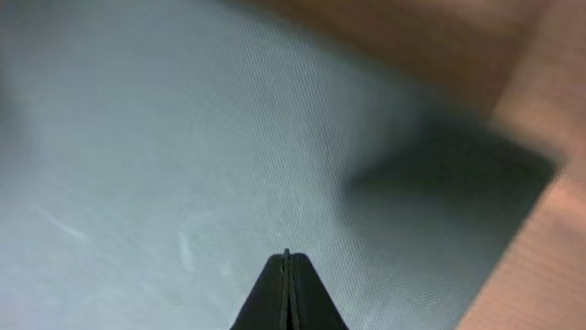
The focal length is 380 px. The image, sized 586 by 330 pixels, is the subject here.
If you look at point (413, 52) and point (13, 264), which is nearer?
point (13, 264)

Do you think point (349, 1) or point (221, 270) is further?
point (349, 1)

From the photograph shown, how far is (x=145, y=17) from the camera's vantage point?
13.1cm

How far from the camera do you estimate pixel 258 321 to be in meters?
0.063

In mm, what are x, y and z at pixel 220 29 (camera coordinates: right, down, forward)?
(-25, -46, 128)

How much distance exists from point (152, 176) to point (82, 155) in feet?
0.098

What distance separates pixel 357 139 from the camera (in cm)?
12.3

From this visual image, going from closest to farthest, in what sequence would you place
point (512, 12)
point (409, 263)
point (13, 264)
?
point (409, 263) → point (13, 264) → point (512, 12)

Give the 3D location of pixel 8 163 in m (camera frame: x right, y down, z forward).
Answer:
(-0.114, 0.000, 0.150)

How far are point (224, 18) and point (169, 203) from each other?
6.9 centimetres

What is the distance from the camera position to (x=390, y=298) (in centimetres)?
12.9

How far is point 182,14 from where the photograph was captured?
130 mm

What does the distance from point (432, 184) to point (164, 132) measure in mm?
93

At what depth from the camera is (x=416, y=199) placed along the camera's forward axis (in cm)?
12.3

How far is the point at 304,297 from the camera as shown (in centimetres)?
7.0

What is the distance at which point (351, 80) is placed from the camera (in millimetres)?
123

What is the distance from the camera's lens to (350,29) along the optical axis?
198mm

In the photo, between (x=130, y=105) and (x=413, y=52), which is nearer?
(x=130, y=105)

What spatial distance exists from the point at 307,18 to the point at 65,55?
11.8 centimetres

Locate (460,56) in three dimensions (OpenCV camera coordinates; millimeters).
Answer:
(84, -54, 190)

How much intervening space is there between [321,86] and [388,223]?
0.050 metres

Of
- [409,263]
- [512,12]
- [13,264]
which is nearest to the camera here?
[409,263]

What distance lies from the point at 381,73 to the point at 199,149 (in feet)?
0.221
